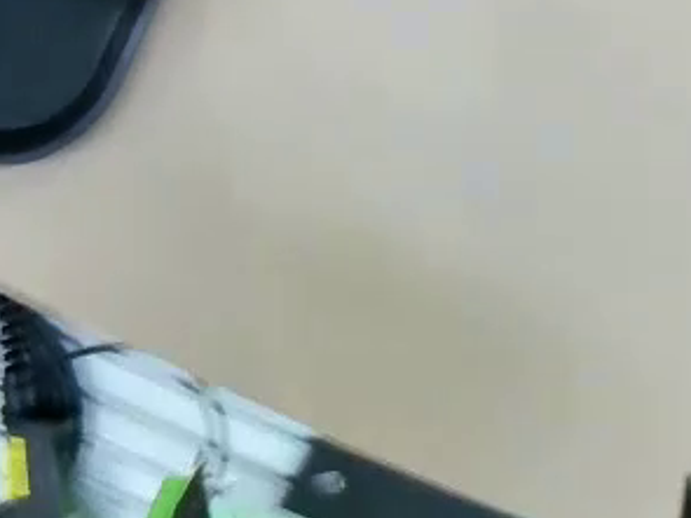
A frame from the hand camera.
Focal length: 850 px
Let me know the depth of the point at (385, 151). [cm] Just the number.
34.7

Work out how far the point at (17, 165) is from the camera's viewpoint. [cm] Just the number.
32.6

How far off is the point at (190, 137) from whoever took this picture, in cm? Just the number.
34.1

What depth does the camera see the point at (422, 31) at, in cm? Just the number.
33.7

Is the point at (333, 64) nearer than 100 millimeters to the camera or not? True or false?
false

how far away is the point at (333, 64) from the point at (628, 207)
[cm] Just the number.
14.3

